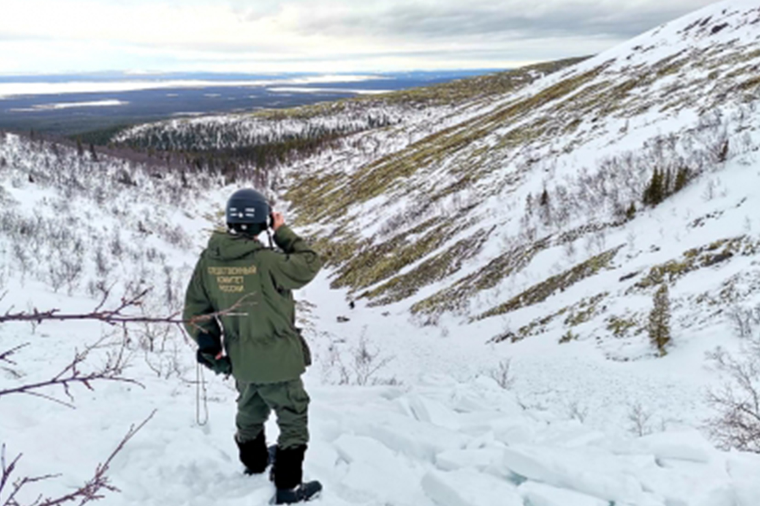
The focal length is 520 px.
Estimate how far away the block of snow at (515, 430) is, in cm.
450.0
